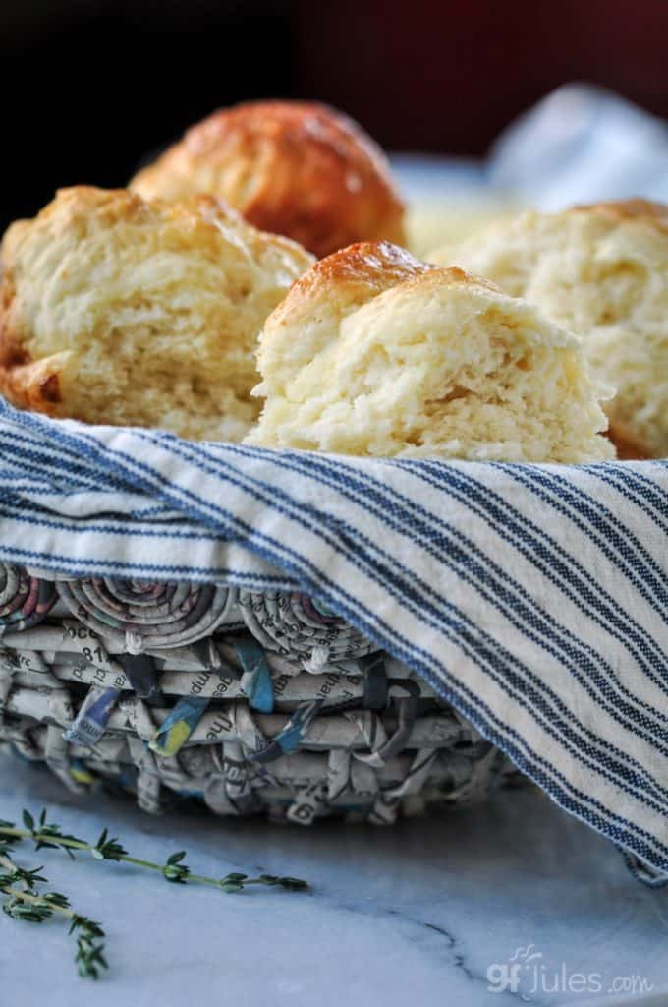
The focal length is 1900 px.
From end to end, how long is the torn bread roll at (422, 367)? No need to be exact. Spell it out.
seven centimetres

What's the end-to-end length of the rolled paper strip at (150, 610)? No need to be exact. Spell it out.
three centimetres

